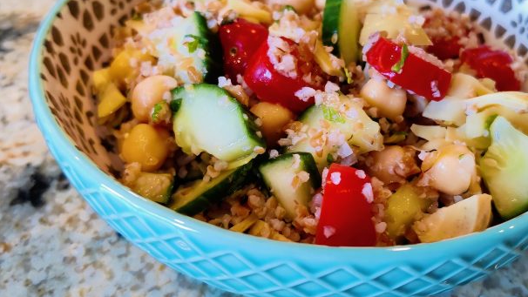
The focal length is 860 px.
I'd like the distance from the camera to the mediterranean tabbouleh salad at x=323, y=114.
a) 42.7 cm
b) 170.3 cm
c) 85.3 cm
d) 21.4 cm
d

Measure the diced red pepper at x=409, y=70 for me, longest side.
2.3 cm

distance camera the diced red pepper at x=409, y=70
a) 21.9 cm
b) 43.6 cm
a

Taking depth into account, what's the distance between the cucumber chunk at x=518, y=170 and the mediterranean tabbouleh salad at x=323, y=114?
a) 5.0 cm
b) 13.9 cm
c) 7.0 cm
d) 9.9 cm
a

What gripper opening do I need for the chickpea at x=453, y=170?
1.0 cm

